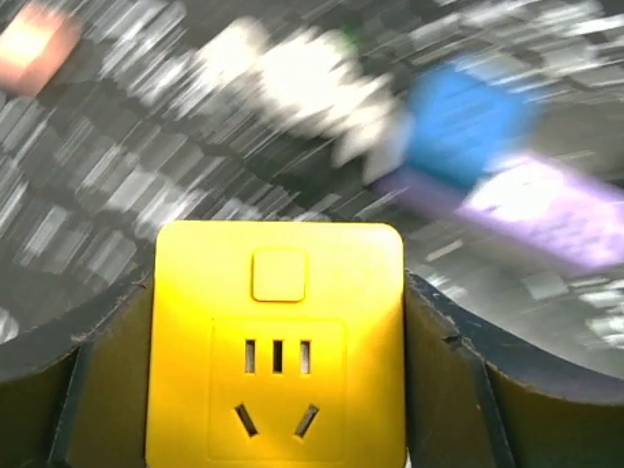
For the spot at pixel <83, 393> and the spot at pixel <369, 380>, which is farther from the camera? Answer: the spot at pixel <369, 380>
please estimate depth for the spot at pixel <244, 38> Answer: 44.0 centimeters
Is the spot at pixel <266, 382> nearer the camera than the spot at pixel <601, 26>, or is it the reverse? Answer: the spot at pixel <266, 382>
